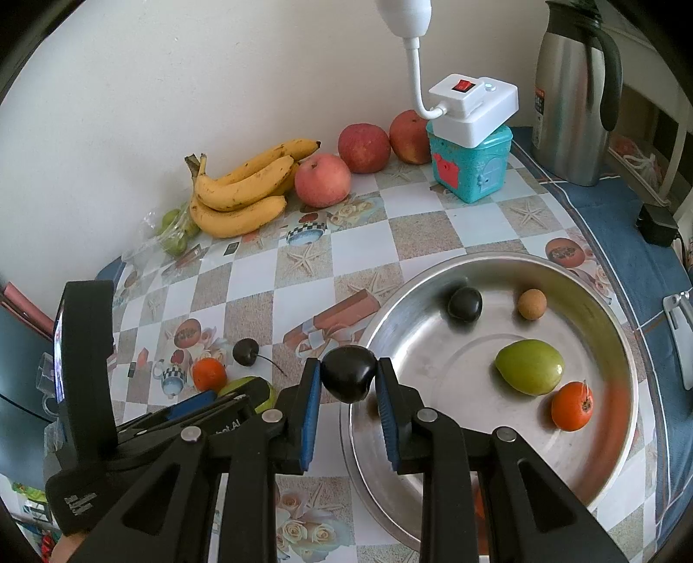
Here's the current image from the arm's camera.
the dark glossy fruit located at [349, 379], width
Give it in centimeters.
2.3 cm
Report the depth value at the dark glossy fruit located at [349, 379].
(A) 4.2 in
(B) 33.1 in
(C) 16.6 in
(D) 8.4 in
(A)
